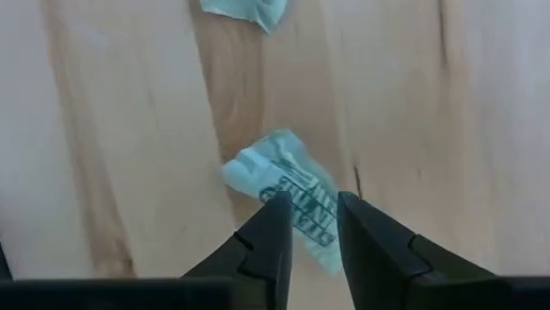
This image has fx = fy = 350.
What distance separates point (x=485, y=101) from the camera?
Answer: 11.3 cm
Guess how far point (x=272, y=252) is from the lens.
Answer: 6.8 cm
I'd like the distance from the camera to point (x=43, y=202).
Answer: 13.9 cm
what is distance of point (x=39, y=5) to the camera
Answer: 12.3 cm
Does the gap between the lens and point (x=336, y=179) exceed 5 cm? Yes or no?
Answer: yes
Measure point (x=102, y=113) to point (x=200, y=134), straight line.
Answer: 3.7 cm
